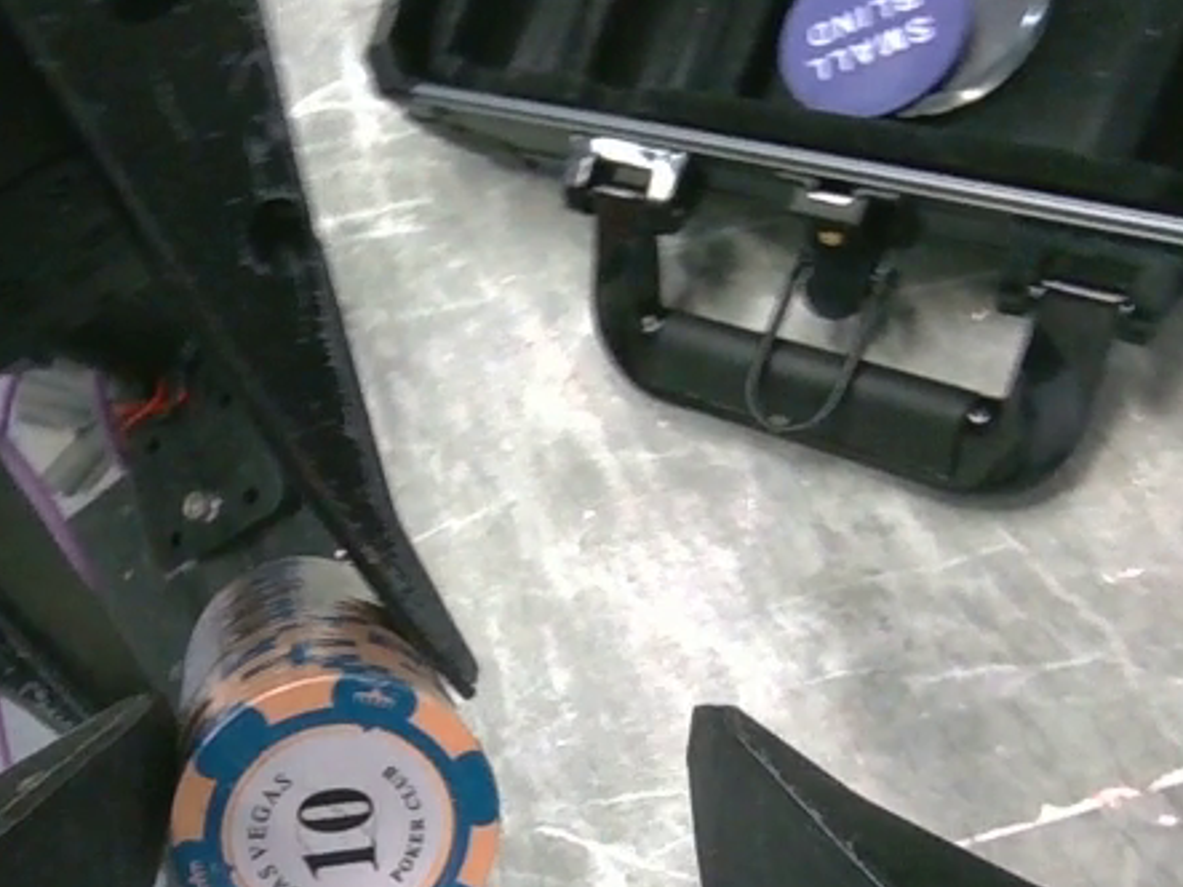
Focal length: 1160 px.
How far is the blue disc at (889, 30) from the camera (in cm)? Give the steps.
Physical span ≈ 4.8 cm
Edges: (783, 30), (970, 30)
Span in the image = 970 - 783 = 187 px
Distance = focal length · physical span / span in the image = 1160 · 4.8 / 187 = 29.8 cm
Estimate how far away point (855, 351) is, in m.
0.295
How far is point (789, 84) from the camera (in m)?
0.318
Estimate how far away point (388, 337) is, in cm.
40.8
